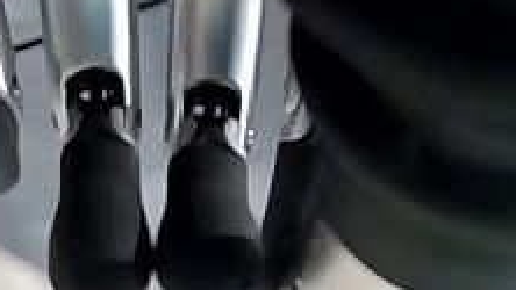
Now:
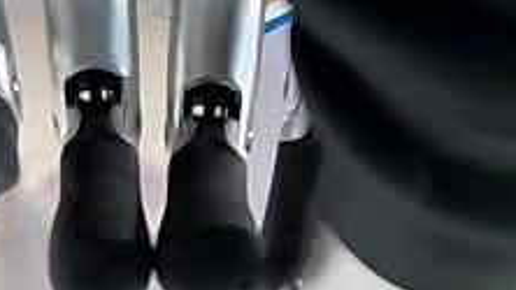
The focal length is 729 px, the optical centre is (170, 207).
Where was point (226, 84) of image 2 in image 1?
on the gripper
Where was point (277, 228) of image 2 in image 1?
on the gripper
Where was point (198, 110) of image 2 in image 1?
on the gripper
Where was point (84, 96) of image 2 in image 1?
on the gripper
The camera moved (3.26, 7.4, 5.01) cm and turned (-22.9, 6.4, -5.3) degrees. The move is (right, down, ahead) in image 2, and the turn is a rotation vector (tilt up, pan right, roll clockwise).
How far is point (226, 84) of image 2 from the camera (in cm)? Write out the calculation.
Same point in image 1: it moves with the camera, so can't triangulate
Depth by eye ≈ 15.0 cm
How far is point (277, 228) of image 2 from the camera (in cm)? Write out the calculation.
Same point in image 1: it moves with the camera, so can't triangulate
Depth by eye ≈ 12.2 cm
